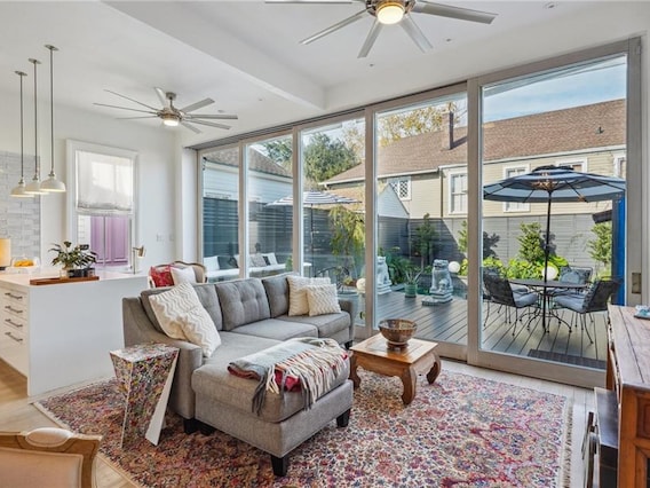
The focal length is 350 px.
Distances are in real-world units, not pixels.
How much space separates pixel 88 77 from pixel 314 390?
436 cm

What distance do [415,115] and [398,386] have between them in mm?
2979

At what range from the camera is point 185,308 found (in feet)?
8.77

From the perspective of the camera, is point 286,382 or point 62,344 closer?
point 286,382

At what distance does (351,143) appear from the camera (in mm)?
4629

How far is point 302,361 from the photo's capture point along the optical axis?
7.09ft

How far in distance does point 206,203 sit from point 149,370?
465 cm

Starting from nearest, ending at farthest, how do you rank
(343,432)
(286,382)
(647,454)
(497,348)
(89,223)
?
(647,454) < (286,382) < (343,432) < (497,348) < (89,223)

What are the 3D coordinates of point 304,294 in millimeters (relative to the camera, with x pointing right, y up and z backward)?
(-221, -568, -3929)

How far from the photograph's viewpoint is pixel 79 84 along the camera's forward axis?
429cm

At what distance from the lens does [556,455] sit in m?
2.11

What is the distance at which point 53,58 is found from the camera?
12.1ft

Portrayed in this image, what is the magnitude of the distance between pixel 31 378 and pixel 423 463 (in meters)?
3.16

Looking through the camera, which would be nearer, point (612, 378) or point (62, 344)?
point (612, 378)

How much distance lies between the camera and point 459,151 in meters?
3.78

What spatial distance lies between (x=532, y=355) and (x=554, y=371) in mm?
219

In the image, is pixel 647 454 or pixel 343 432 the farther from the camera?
pixel 343 432

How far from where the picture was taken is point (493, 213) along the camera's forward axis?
3542 mm

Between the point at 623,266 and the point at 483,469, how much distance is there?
215 centimetres

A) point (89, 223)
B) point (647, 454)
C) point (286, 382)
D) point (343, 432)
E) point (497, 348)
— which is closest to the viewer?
point (647, 454)

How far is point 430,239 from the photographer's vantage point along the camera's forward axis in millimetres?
4058

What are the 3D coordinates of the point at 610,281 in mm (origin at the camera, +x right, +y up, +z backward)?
(2458, -320, -2996)

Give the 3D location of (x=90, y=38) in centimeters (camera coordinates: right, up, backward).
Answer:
(-215, 189, -327)
